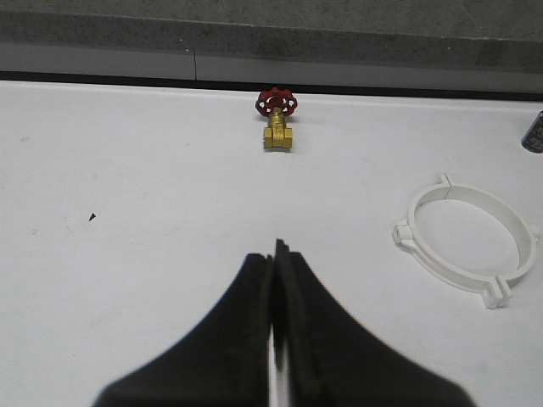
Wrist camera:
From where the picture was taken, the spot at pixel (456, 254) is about 0.412 meters away.
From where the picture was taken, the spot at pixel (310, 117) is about 0.548 meters away.
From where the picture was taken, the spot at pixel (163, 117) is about 0.526 meters away.
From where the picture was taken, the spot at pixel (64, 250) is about 0.383 meters away.
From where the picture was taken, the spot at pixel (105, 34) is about 0.512 meters away.
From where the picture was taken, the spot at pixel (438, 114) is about 0.573 meters away.
